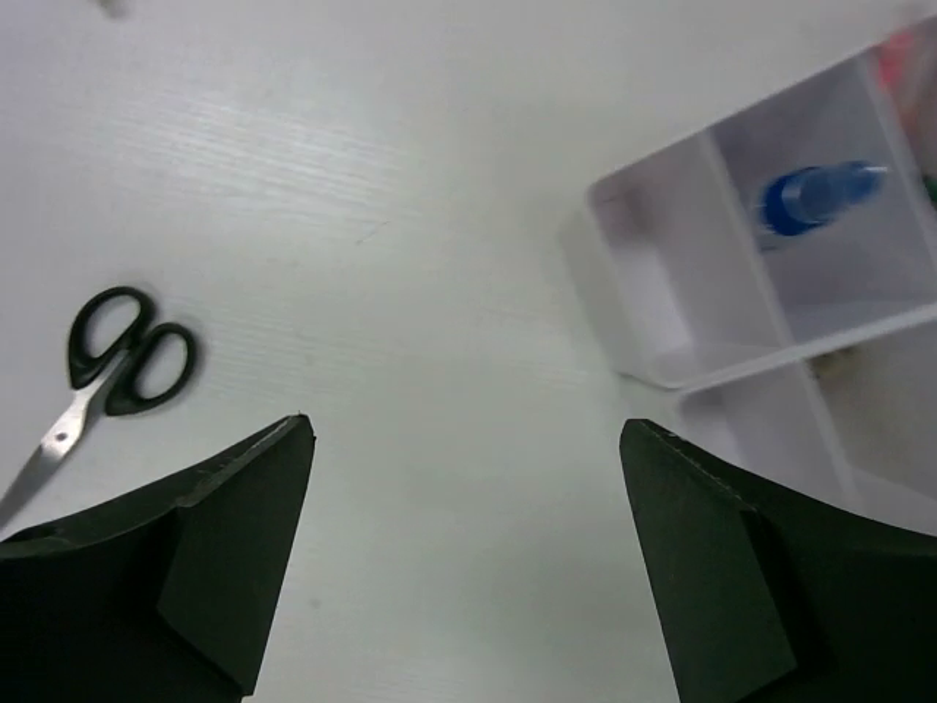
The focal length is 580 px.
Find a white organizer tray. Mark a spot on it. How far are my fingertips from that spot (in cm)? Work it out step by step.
Where the fingertips would meet: pixel (463, 430), depth ≈ 14.9 cm
White organizer tray: pixel (691, 308), depth ≈ 29.2 cm
Ahead = object depth - fingertip depth = 29.2 - 14.9 = 14.3 cm
Right of the fingertips ≈ 11.6 cm
Down from the fingertips ≈ -4.2 cm
Straight-line distance = sqrt(ahead^2 + right^2 + down^2) = sqrt(14.3^2 + 11.6^2 + (-4.2)^2) = 18.9 cm
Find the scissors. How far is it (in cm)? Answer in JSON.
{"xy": [109, 377], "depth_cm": 29.9}
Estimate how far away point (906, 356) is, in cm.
23.1
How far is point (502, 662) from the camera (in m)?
0.314
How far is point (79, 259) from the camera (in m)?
0.300
